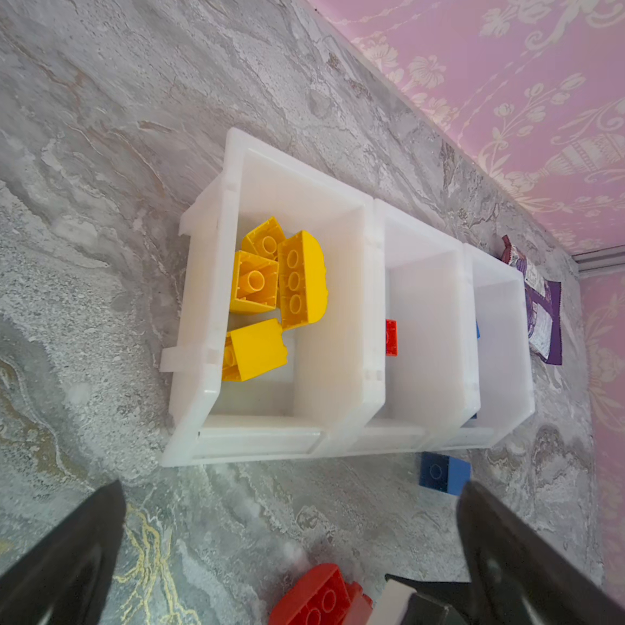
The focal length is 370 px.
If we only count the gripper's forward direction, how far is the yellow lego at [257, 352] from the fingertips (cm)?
14.4 cm.
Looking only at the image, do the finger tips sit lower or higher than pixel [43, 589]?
Higher.
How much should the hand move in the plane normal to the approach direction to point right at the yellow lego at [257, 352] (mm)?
20 mm to the left and 57 mm down.
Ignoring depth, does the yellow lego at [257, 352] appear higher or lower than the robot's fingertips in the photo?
Higher.
